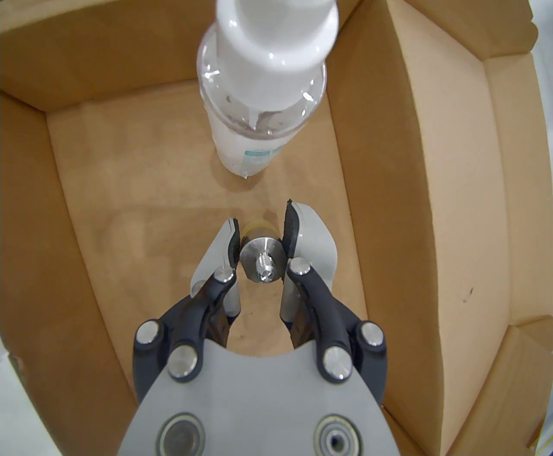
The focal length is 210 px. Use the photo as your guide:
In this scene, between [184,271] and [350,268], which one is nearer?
[184,271]

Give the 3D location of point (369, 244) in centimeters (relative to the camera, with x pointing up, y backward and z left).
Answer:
(-2.0, -16.0, -7.8)

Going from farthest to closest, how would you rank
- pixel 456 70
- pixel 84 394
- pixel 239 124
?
pixel 456 70
pixel 84 394
pixel 239 124

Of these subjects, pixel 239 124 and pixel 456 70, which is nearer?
pixel 239 124

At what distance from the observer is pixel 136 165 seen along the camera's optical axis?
0.14m

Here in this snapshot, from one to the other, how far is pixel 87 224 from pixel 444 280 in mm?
235

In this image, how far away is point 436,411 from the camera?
0.421 ft

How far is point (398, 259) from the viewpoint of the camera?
0.444ft

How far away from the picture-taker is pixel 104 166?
0.14m

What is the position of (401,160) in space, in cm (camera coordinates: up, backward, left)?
(3.4, -11.5, -7.5)

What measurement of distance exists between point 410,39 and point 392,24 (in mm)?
15

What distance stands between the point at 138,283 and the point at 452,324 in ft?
0.71

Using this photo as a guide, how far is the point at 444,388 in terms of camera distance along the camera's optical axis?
0.396 ft

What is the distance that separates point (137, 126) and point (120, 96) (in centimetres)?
2.3

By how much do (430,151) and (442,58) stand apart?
0.256 ft

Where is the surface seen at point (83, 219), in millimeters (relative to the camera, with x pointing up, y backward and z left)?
(0, -141, 132)

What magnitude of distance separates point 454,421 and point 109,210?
30.3 cm

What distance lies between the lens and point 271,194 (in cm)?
16.1

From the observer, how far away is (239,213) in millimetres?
159

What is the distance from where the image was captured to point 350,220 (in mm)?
173

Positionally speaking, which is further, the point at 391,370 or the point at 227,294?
the point at 391,370

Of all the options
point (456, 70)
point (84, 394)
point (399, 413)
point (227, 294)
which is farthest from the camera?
point (399, 413)

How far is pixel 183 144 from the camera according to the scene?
0.15 meters
